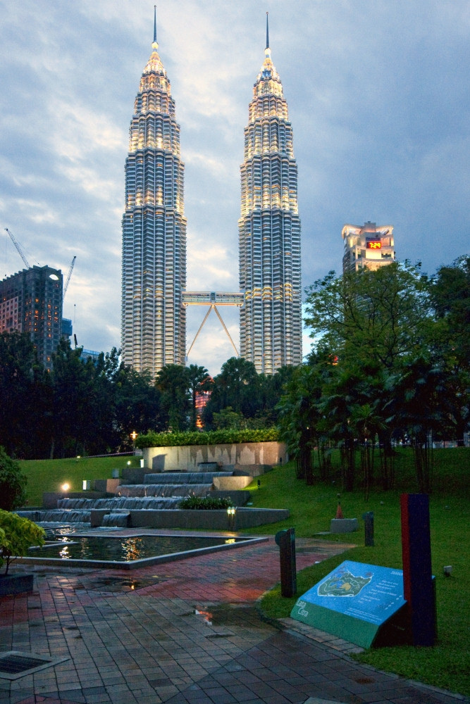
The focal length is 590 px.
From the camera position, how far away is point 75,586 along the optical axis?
34.5ft

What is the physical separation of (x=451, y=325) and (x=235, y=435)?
14953mm

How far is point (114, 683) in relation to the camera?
17.6ft

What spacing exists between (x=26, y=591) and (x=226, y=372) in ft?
211

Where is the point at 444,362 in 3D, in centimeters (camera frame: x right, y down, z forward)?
(917, 48, 2591)

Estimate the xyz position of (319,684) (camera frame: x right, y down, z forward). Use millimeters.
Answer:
(750, 2952, 5258)

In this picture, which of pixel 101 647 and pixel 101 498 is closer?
pixel 101 647

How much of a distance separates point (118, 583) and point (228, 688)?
611 centimetres

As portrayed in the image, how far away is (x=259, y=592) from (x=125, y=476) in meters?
29.0

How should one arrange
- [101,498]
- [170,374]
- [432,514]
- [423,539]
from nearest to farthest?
1. [423,539]
2. [432,514]
3. [101,498]
4. [170,374]

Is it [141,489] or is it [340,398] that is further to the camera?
[141,489]

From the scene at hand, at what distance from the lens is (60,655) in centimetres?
620

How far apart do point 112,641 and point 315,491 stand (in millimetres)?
22250

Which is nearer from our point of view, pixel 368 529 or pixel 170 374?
pixel 368 529

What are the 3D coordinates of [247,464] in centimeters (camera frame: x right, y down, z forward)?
(80, 707, 3728)

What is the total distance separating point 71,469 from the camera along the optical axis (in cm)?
3994

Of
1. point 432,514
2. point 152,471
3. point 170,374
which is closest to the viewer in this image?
point 432,514

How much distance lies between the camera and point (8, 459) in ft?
36.6

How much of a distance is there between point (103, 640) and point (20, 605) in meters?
2.67

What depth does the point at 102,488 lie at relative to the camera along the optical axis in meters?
34.2

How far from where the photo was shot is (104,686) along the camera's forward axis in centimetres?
531

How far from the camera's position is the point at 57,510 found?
29.9 meters

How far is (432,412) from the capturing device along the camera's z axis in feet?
77.6
